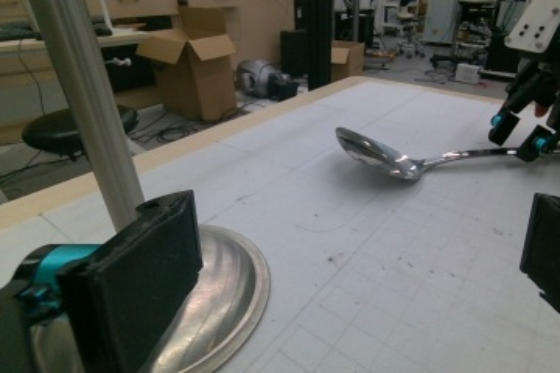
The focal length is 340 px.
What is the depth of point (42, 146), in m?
0.971
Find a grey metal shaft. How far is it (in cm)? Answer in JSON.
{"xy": [103, 153], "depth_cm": 16.6}
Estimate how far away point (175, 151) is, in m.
0.410
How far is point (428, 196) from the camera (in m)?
0.334
